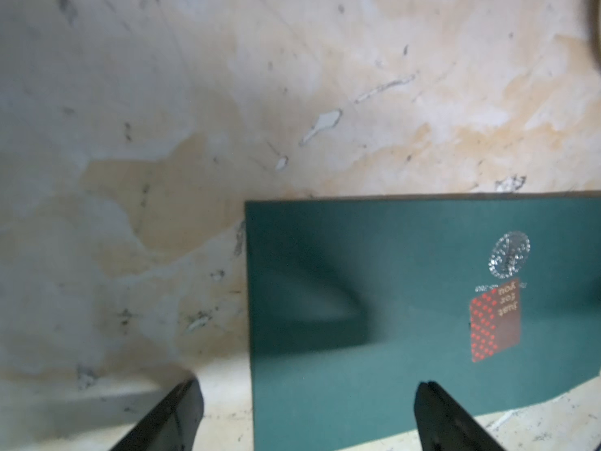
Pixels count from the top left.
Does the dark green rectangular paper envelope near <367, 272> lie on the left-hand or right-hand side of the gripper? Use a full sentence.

For alignment with the dark green rectangular paper envelope near <367, 272>, the direction of travel is right.

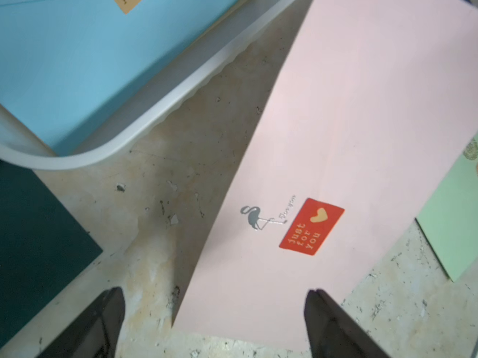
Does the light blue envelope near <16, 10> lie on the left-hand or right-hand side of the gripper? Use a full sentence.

For alignment with the light blue envelope near <16, 10>, the direction of travel is left.

